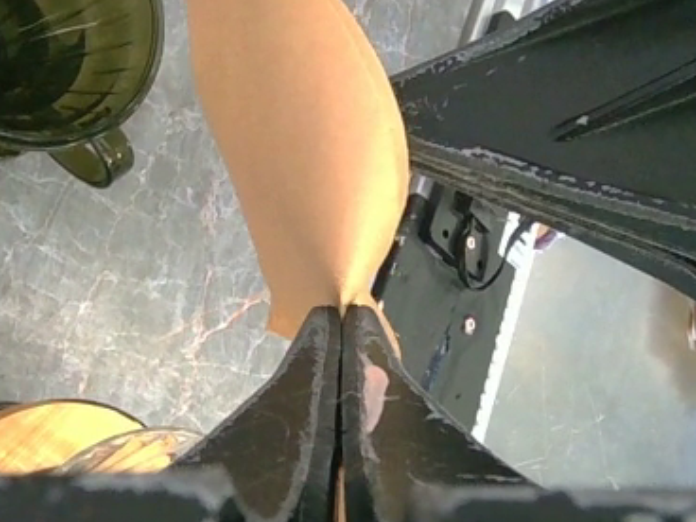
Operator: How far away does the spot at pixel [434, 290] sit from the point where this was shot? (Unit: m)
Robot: 0.533 m
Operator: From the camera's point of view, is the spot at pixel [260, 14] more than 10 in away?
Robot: no
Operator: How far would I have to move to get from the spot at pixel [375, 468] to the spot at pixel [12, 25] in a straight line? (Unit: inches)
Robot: 12.2 in
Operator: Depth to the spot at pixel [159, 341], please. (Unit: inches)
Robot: 15.5 in
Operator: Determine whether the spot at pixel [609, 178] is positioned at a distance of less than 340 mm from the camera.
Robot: yes
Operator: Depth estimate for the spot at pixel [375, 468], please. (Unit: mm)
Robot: 77 mm
